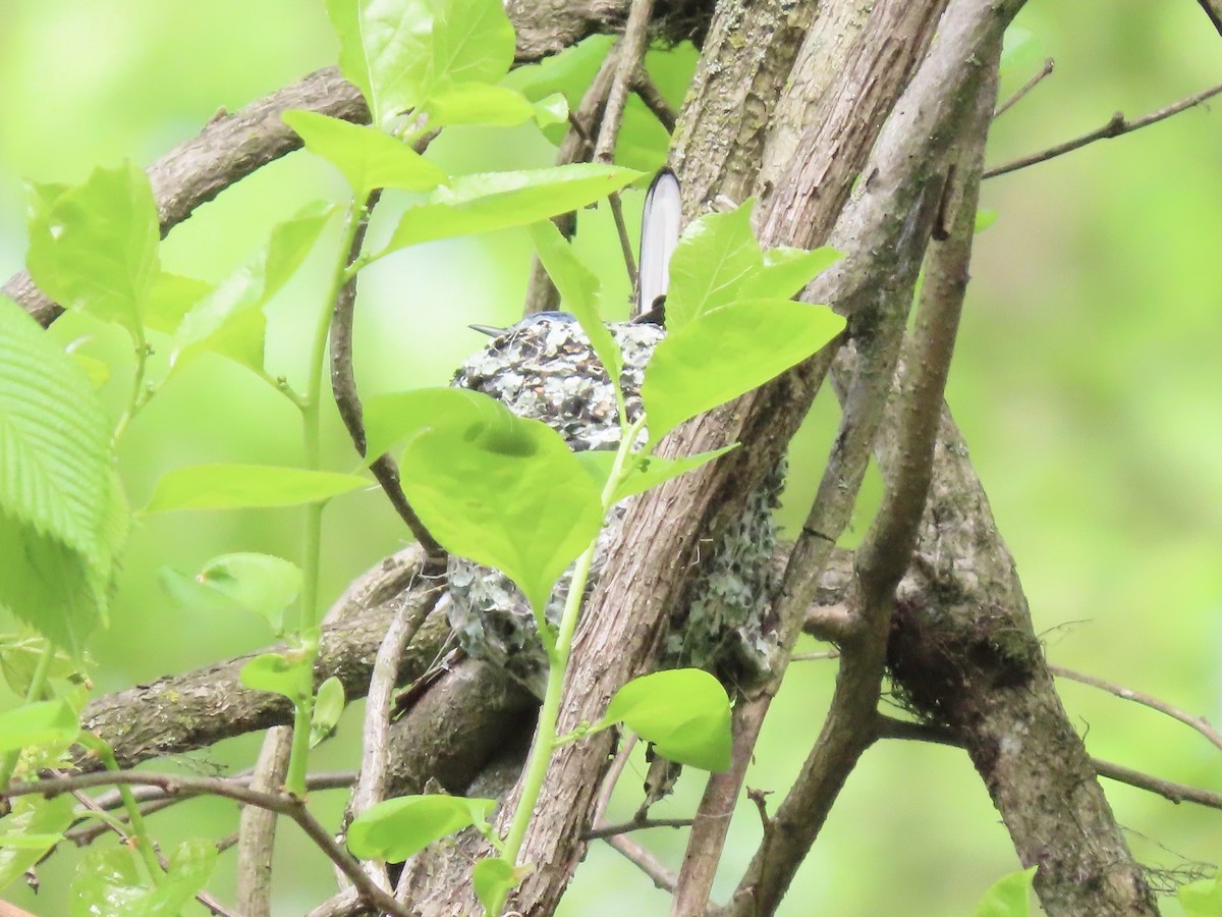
(1) I'd like to know the distance between the green foliage at (245, 487) and the green stem at (314, 509). (Unit: inches)
Solution: Somewhere around 1.1 inches.
(2) How far is the young green leaf at (506, 202) located from the point at (93, 509) in inches?
Solution: Just about 4.8 inches.
(3) How far off is the green foliage at (245, 487) from whoever took this picture in inches?
Solution: Roughly 15.7 inches from the viewpoint.
(4) What distance separates the point at (615, 595) from the point at (279, 665) in inches?
Solution: 8.7 inches or so.
